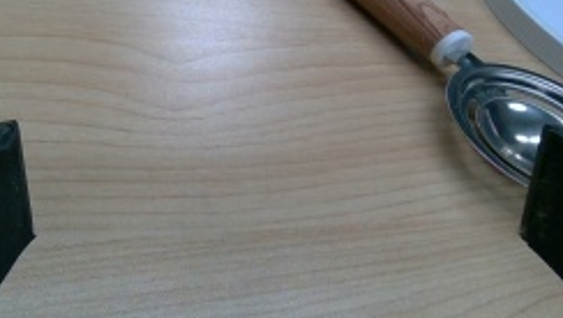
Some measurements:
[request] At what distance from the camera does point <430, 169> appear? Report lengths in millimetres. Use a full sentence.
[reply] The camera is separated from point <430, 169> by 180 mm.
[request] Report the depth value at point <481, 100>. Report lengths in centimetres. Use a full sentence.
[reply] Along the camera's viewing axis, point <481, 100> is 19.5 cm out.
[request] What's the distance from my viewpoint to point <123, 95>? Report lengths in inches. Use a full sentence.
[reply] Seen from the camera, point <123, 95> lies at a depth of 6.4 in.
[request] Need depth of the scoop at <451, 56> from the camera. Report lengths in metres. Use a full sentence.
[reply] Looking through the camera, the scoop at <451, 56> is about 0.209 m away.
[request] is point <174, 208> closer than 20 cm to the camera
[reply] yes
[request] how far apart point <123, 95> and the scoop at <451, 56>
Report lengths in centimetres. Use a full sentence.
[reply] The Euclidean distance from point <123, 95> to the scoop at <451, 56> measures 13.1 cm.
